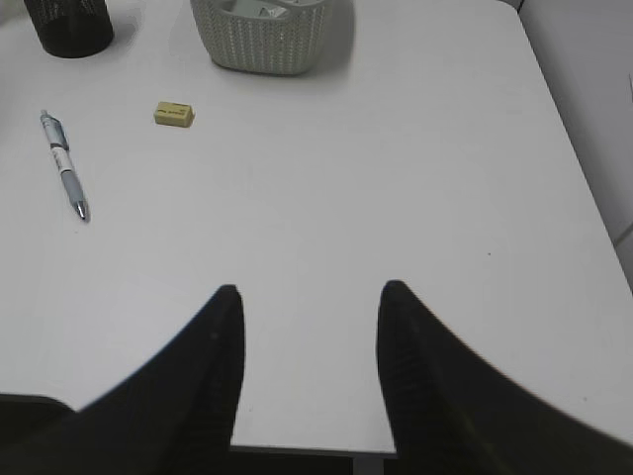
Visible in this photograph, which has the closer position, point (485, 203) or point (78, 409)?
point (78, 409)

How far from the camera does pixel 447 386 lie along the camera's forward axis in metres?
0.076

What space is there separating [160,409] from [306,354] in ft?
0.915

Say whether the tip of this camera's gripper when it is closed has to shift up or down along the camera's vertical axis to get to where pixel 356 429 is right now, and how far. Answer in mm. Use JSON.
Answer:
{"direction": "down", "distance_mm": 109}

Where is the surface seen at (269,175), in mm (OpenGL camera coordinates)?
(-45, 40, -442)

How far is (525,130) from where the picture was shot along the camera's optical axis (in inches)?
19.64

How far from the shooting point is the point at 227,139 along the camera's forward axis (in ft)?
1.535

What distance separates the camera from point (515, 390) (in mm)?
75

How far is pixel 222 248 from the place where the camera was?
0.390 m

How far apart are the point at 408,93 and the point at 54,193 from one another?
358mm

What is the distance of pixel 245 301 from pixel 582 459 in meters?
0.320

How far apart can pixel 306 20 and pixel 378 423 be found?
1.198ft

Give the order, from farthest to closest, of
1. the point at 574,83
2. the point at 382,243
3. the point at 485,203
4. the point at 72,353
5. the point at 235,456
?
the point at 574,83 → the point at 485,203 → the point at 382,243 → the point at 72,353 → the point at 235,456

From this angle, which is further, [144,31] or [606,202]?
[144,31]

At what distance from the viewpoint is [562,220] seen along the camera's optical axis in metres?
0.429

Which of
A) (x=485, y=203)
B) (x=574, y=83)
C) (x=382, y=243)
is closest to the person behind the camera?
(x=382, y=243)

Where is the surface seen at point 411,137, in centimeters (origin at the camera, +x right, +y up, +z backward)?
(9.3, 8.2, -48.4)

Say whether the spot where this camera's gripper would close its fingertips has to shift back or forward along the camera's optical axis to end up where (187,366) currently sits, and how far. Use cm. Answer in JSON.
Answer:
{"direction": "back", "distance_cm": 3.9}

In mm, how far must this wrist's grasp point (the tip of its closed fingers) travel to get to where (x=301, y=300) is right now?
247

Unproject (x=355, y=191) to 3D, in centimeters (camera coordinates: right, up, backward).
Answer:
(3.3, 2.5, -43.6)

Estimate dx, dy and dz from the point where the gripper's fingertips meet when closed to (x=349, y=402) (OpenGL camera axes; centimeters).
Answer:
(2.2, -9.5, -20.1)

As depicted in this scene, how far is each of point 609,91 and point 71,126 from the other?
518 millimetres

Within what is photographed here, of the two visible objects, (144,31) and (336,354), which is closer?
(336,354)

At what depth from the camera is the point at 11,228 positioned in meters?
0.391

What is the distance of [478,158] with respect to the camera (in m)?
0.470

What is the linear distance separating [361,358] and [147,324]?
0.154 m

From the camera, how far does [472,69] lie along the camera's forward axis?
21.98 inches
